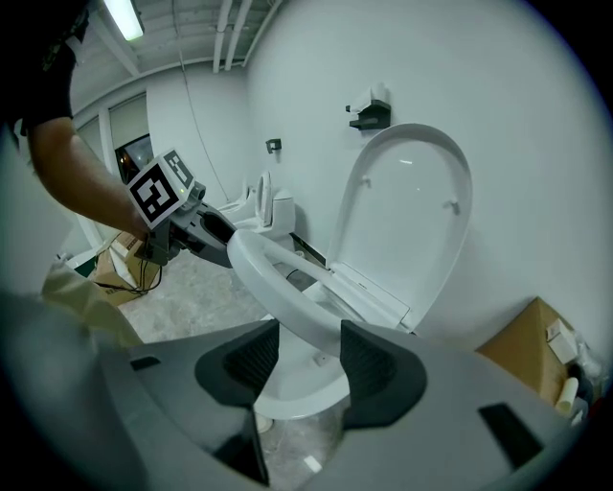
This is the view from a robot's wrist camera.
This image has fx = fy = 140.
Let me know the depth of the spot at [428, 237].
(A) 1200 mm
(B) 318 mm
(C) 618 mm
B
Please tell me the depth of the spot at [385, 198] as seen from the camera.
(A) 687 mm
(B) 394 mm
B
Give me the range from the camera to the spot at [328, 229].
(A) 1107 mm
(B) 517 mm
A
